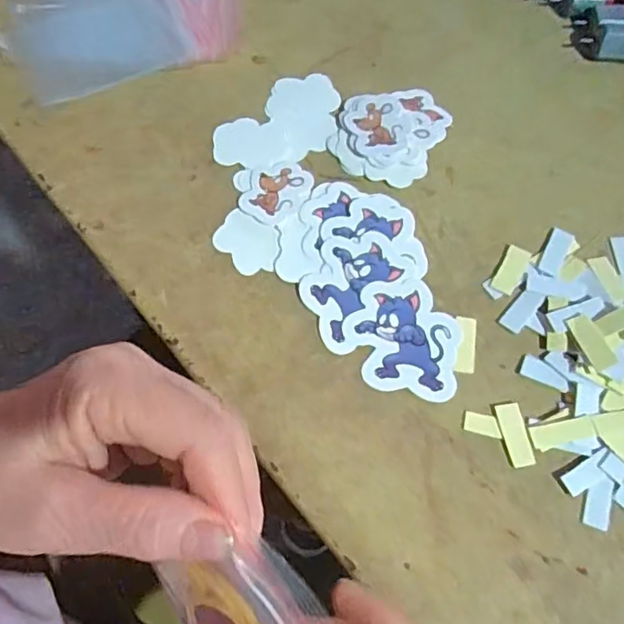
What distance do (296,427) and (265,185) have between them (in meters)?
0.134

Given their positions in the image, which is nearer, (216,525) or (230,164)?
(216,525)

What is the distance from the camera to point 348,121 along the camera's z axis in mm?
333

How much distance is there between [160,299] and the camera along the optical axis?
0.968ft

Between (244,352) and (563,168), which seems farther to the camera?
(563,168)

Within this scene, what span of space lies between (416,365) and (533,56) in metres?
0.222

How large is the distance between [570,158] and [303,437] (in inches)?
8.62

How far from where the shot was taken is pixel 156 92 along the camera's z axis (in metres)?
0.347

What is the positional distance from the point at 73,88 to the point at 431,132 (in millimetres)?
210

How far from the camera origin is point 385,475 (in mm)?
261

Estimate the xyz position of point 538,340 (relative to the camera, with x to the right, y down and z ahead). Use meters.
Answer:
(0.110, 0.014, 0.286)

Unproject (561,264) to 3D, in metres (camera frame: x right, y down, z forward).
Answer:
(0.127, -0.024, 0.300)

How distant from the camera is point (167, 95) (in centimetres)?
34.7

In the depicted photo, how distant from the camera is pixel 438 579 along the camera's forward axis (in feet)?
0.803

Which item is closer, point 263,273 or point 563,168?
point 263,273

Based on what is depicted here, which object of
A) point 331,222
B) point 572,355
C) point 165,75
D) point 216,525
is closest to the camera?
point 216,525

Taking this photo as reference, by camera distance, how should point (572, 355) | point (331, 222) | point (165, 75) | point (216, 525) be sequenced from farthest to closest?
point (165, 75)
point (331, 222)
point (572, 355)
point (216, 525)

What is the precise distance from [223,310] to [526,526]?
170 millimetres

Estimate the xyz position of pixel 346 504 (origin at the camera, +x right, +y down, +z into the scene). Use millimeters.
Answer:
(15, 83, 255)

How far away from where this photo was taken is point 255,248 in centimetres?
30.5

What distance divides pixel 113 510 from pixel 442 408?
0.154m

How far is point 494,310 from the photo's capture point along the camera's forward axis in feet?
0.964

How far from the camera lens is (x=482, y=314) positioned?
29.4 centimetres
